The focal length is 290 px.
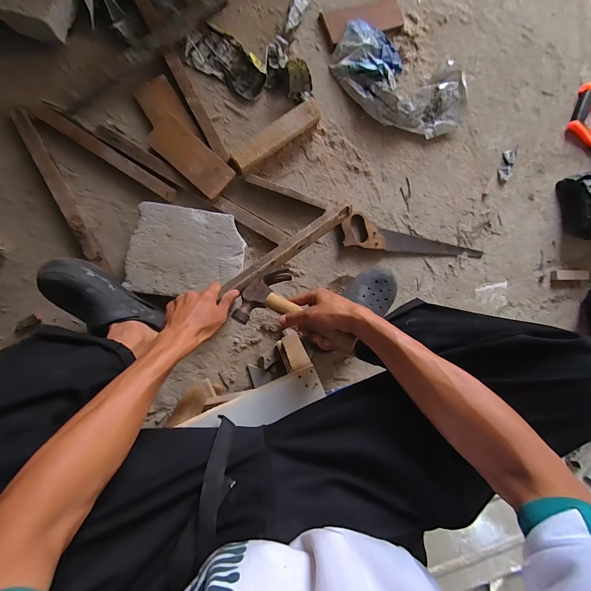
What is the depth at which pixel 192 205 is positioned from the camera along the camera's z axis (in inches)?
27.68

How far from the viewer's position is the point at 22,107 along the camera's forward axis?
0.644 meters

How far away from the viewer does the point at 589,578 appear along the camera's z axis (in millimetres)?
180

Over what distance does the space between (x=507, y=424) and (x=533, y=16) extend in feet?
3.610

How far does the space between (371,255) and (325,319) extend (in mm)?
394

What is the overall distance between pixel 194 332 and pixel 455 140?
32.32 inches

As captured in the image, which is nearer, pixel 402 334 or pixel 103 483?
pixel 103 483

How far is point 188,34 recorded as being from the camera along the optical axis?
2.248 ft

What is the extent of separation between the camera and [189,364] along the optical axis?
2.368ft

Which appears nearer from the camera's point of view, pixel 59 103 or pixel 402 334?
pixel 402 334

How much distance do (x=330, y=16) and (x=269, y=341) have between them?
82.2 cm

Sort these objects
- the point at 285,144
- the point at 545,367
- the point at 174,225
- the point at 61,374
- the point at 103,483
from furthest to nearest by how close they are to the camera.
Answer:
the point at 285,144 > the point at 174,225 > the point at 61,374 > the point at 545,367 > the point at 103,483

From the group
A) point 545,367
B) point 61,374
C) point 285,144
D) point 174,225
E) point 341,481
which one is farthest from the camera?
point 285,144

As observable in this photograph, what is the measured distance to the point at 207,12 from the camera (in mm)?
667

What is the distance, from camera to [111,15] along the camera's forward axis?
0.655m

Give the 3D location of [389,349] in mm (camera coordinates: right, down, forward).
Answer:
(123, 70, 380)

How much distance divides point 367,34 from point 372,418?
86.8 centimetres

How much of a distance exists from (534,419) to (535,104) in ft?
2.885

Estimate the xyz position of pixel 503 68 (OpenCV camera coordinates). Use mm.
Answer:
(562, -614, 785)

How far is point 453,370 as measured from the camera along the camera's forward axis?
0.339 metres

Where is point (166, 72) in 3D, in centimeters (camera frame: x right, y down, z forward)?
(-30.1, -52.0, 67.6)

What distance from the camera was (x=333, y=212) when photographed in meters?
0.605

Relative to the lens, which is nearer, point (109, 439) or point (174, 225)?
point (109, 439)
